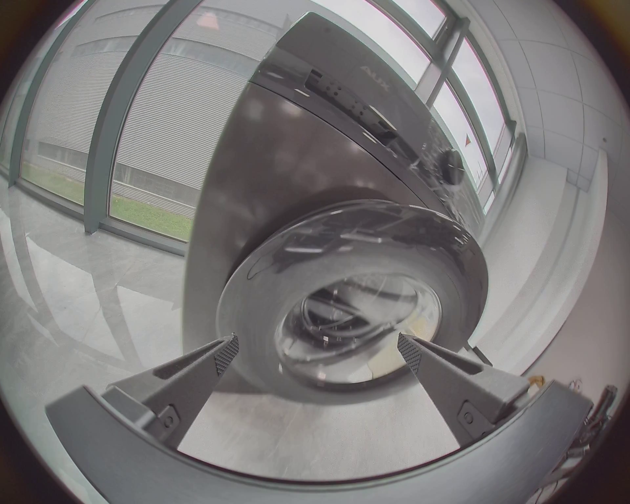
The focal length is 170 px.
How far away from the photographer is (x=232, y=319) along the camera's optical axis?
20.6 cm

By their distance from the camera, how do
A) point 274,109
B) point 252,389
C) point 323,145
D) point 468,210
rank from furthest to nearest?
point 252,389 > point 468,210 > point 323,145 > point 274,109

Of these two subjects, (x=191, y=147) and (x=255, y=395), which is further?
(x=191, y=147)

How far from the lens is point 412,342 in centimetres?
7.7

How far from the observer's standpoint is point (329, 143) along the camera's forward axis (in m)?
0.163

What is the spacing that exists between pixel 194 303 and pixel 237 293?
0.094 m

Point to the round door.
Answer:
(262, 296)

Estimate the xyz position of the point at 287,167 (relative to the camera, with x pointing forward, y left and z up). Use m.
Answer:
(0.166, 0.028, 0.087)

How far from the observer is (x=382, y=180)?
0.658ft

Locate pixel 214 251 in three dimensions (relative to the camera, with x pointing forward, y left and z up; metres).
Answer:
(0.189, 0.122, -0.002)

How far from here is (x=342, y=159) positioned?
176 mm

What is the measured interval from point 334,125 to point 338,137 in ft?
0.047

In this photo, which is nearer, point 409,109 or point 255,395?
point 409,109

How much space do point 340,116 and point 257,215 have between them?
14.2 centimetres

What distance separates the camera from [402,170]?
198 millimetres

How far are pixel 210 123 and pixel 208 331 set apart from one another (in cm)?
89.7

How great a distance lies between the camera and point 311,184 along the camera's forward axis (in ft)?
0.601

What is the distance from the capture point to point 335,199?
20.0cm
